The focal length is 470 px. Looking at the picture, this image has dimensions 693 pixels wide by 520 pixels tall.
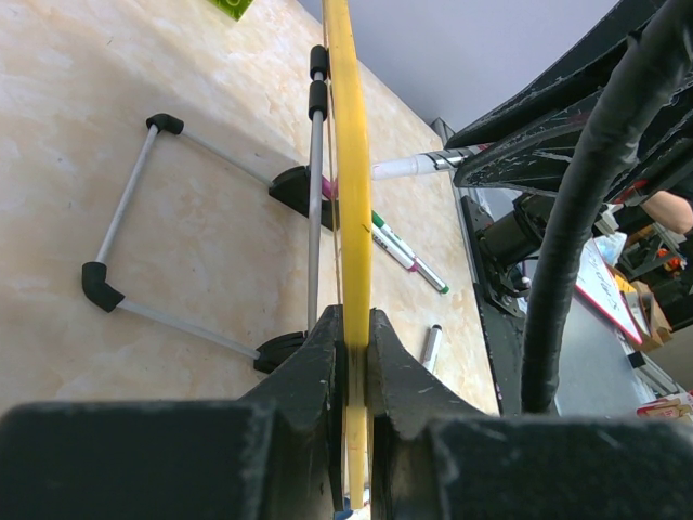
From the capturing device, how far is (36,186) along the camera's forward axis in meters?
0.237

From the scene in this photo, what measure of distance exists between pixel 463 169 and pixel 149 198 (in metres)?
0.186

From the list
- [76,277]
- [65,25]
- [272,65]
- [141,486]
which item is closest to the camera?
[141,486]

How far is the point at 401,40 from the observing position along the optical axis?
73.4cm

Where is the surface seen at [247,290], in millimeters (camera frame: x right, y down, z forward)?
(-63, 20, 299)

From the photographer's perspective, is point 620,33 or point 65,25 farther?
point 65,25

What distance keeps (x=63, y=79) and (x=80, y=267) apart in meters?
0.132

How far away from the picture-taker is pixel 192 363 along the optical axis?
0.246 metres

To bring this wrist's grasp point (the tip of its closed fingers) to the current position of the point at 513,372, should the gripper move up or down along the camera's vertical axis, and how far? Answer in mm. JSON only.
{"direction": "down", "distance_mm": 104}

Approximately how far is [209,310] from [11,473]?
247mm

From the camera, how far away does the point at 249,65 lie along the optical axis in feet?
1.496

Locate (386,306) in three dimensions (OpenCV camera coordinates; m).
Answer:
(0.034, 0.040, 0.403)

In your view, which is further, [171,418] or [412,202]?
[412,202]

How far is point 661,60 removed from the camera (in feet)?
0.230

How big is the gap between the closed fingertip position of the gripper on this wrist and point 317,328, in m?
0.025

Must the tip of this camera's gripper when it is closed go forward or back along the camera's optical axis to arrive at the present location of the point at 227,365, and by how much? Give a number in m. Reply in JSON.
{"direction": "forward", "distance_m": 0.111}

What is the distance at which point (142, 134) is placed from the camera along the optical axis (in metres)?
0.307

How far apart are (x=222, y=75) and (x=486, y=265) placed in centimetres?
37.9

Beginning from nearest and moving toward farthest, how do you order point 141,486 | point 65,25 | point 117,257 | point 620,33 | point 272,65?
point 141,486
point 620,33
point 117,257
point 65,25
point 272,65

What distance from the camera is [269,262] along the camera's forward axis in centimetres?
32.8

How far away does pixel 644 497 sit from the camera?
31 mm

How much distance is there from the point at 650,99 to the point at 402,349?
0.070m

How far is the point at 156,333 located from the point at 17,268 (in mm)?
68

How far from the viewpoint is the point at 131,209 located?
27.1 cm

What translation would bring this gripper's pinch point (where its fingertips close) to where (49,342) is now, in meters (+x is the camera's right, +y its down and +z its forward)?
(-0.132, 0.017, 0.054)

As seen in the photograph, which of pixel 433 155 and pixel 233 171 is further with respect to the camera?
pixel 233 171

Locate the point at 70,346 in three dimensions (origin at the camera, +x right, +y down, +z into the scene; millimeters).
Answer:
(-123, 38, 209)
